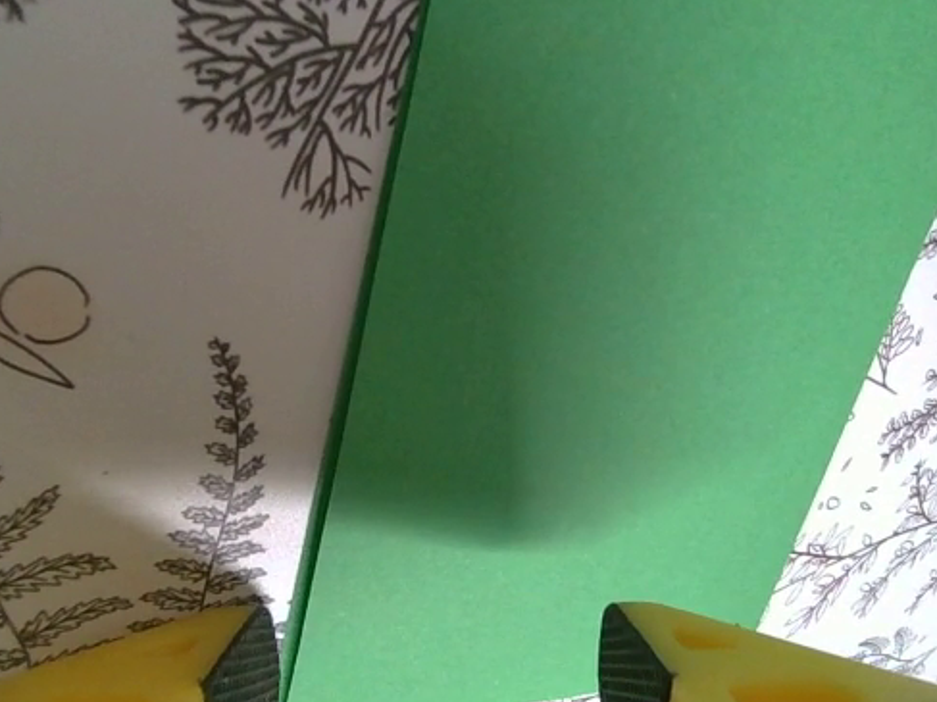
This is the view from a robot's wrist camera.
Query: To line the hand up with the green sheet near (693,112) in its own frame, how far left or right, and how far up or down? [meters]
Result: Right 0.03 m, then up 0.06 m.
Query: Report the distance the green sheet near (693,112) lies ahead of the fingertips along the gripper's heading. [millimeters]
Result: Roughly 24 mm.
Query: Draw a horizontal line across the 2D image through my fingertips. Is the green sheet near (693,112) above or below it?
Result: Above.
